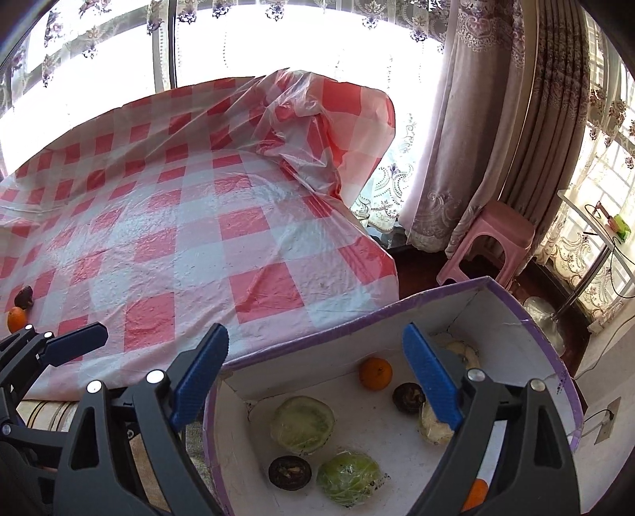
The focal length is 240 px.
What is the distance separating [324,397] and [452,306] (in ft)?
0.589

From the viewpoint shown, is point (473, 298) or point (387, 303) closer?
point (387, 303)

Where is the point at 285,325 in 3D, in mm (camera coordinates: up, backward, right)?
(-50, -188, -25)

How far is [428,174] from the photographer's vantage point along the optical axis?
91.5cm

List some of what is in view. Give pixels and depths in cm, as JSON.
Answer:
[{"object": "purple-rimmed white box", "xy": [337, 361], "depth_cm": 22.7}, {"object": "pink stool", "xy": [507, 222], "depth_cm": 79.4}, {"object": "cut green fruit", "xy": [303, 425], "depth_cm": 19.1}]

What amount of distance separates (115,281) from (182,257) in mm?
90

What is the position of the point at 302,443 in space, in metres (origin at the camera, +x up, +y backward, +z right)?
(-0.169, -0.181, -0.013)

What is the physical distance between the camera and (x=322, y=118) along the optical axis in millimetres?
293

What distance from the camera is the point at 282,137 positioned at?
390mm

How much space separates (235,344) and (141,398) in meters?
0.121

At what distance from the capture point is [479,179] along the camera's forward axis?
0.791 meters

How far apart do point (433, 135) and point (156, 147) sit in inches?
37.46

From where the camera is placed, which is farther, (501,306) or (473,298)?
(473,298)

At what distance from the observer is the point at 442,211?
95.9 cm

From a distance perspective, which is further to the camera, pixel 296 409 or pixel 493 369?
pixel 493 369

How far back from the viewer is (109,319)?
171 millimetres

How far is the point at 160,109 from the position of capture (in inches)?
17.16

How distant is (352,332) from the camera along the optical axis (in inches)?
7.66
